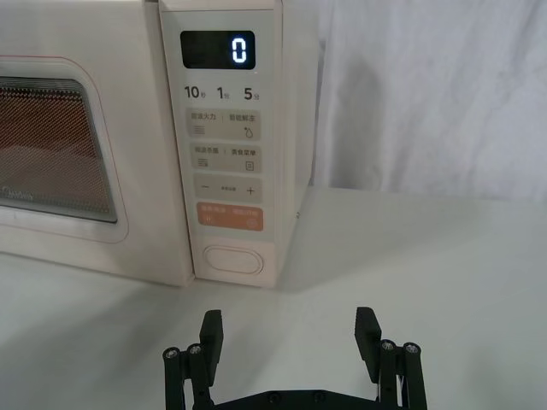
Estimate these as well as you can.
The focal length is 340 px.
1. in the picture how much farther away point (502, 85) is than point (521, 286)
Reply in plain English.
From the viewpoint, point (502, 85) is farther than point (521, 286) by approximately 0.159m.
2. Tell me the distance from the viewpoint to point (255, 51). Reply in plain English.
The range from the camera to point (255, 51) is 0.225m.
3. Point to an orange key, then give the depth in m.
(229, 216), 0.291m
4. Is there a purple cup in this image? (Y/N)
N.
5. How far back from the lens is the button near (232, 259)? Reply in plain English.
By my estimate, the button near (232, 259) is 0.314m from the camera.
